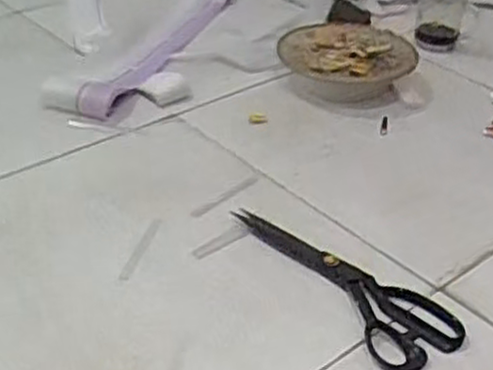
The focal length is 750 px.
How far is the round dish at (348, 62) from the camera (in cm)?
101.7
